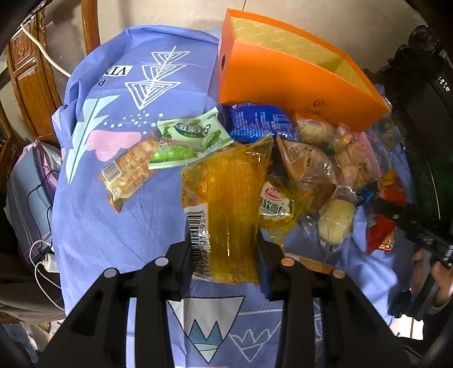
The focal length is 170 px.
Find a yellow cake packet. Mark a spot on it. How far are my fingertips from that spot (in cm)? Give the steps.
Where the fingertips would meet: at (223, 231), depth ≈ 13.1 cm
Yellow cake packet: at (220, 187), depth ≈ 10.4 cm
Ahead = object depth - fingertip depth = 10.4 - 13.1 = -2.7 cm
Right of the fingertips ≈ -0.1 cm
Down from the fingertips ≈ -3.4 cm
Distance = √(ahead² + right² + down²) = √((-2.7)² + (-0.1)² + (-3.4)²) = 4.3 cm
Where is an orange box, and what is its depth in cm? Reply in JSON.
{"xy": [271, 61], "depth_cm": 16.9}
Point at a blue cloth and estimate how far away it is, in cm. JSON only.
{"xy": [150, 74], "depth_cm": 25.4}
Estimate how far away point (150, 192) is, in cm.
19.1
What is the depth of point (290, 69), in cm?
17.7
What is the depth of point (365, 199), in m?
0.22
